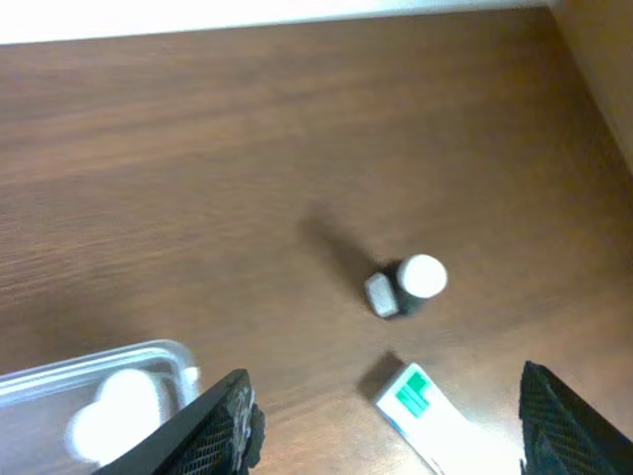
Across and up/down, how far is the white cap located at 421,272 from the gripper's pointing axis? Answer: 0.039 metres to the right, 0.093 metres down.
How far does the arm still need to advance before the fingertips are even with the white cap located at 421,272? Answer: 0.221 metres.
